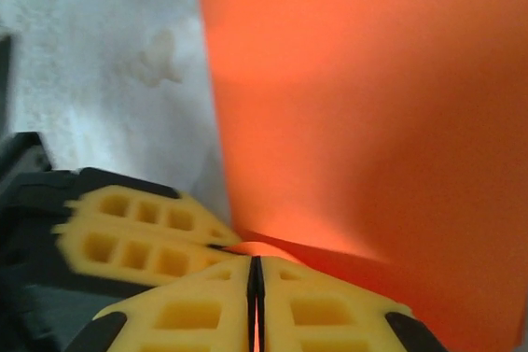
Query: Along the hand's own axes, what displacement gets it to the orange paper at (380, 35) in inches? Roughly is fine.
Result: Right by 1 in / up by 2 in / forward by 1 in.
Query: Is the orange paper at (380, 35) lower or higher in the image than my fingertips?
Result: Higher.
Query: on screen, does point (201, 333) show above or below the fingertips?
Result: Below.
